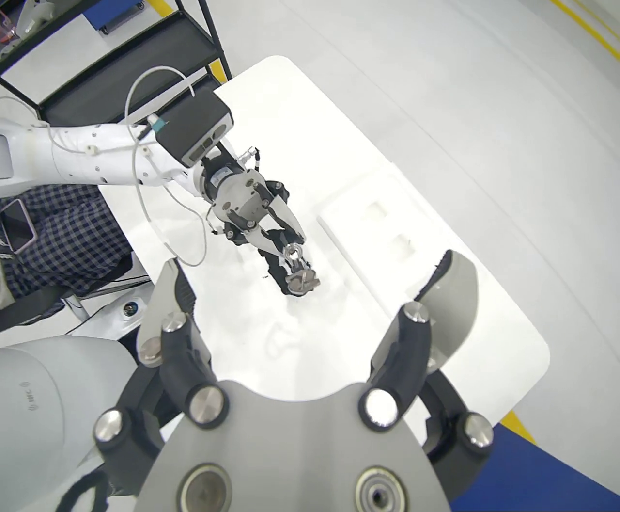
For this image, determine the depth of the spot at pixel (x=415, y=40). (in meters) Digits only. 1.327
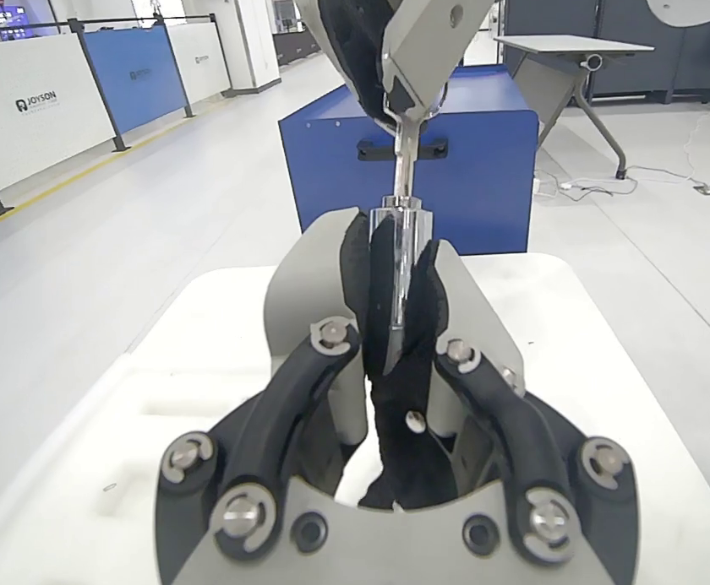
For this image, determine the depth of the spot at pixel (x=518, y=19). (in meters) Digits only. 3.181
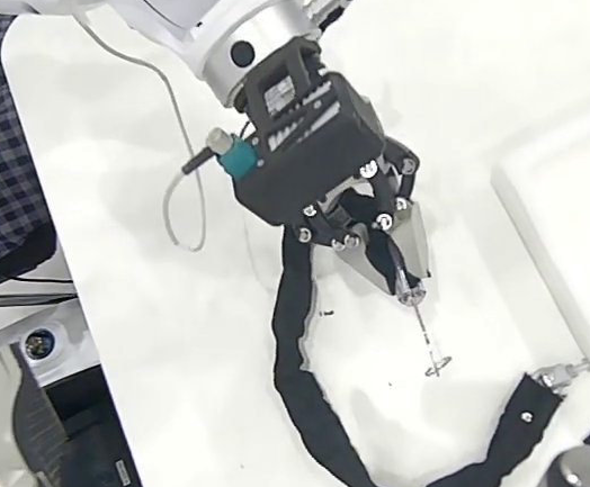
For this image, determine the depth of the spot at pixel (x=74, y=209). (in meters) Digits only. 0.549
